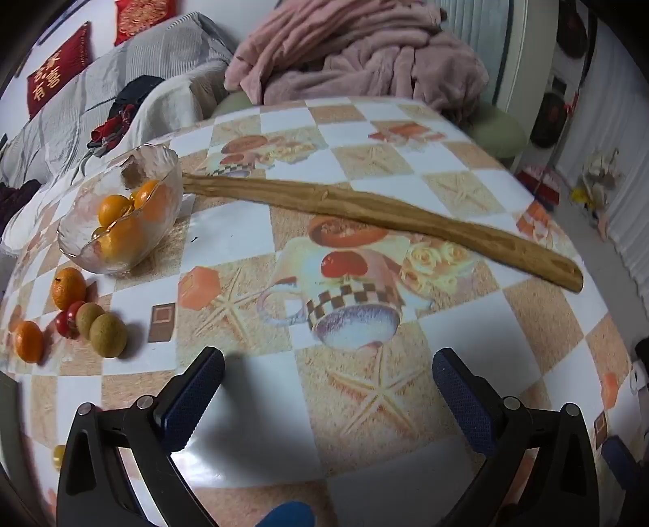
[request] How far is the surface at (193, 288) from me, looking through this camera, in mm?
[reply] about 138 millimeters
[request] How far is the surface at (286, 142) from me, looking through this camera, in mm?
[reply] about 239 millimeters
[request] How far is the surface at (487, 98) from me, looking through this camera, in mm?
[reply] about 730 millimeters
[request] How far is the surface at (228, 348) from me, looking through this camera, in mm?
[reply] about 118 millimeters
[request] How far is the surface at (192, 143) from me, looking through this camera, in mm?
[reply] about 256 millimeters
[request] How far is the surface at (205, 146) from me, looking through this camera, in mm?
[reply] about 248 millimeters
